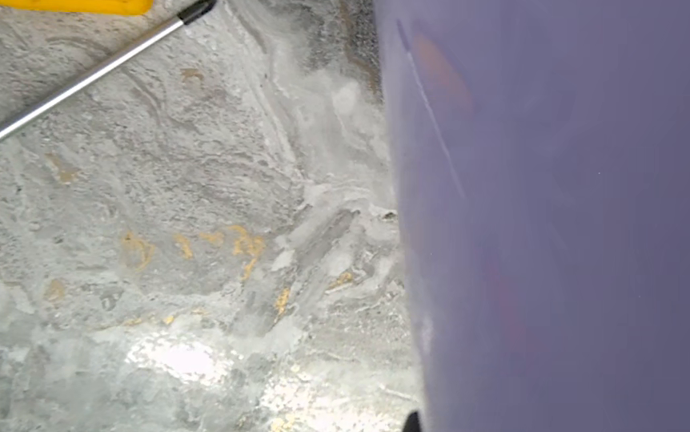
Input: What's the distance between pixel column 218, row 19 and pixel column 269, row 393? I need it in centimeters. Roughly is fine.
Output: 15
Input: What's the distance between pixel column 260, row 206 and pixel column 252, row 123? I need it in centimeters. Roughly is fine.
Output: 3
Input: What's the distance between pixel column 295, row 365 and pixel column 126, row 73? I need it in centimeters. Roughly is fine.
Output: 13
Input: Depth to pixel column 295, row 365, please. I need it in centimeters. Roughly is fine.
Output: 26
